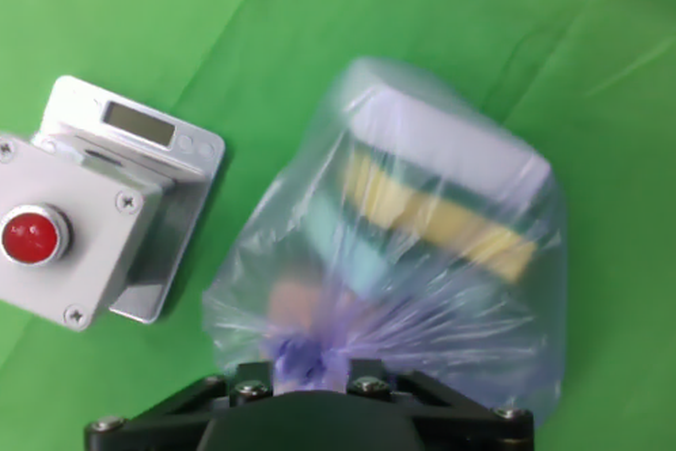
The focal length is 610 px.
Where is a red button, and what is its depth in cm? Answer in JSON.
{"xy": [31, 234], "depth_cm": 27.2}
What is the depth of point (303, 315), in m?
0.301
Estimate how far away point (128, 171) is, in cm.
32.5
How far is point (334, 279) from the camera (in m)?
0.294
